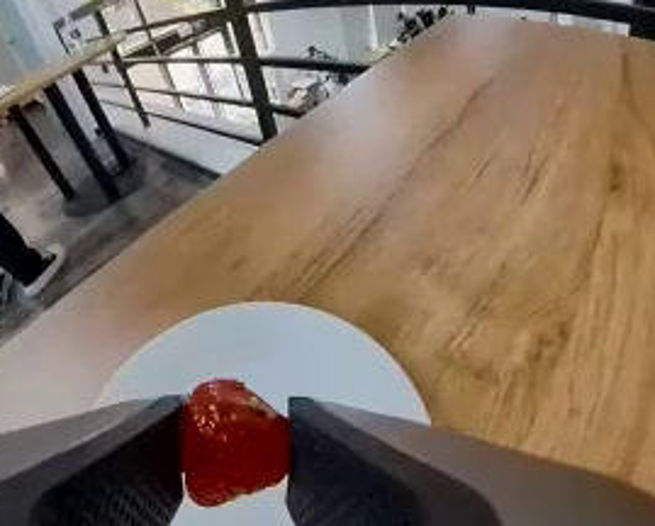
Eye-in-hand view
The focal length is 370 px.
Relative to the camera, is the surface at [147, 368] farther off than the surface at [400, 76]? Answer in JSON.
Answer: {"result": false}
How much extra distance from the camera does the surface at [205, 144] have compared with the surface at [149, 376] (centimeters)? Answer in JSON.
Answer: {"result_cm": 165.6}
The surface at [59, 252] vs the surface at [420, 305]: is the first one nearer the camera? Answer in JSON.
Answer: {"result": false}
what is distance of the surface at [249, 371] to the camera
Report lengths in centimeters. Answer in JSON.
Answer: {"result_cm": 17.0}
Straight-line distance, the surface at [205, 144] to the surface at [249, 371] (centimeters)? Answer in JSON.
Answer: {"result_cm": 188.1}
What's the as-the-crow-flies distance from the surface at [147, 368] to the surface at [59, 252] (centimeters)? Answer in JSON.
Answer: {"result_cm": 161.4}
Tell me how far it is between the surface at [400, 76] and the surface at [420, 305]. Report lengths in centimeters. Answer in JSON.
Answer: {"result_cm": 28.8}
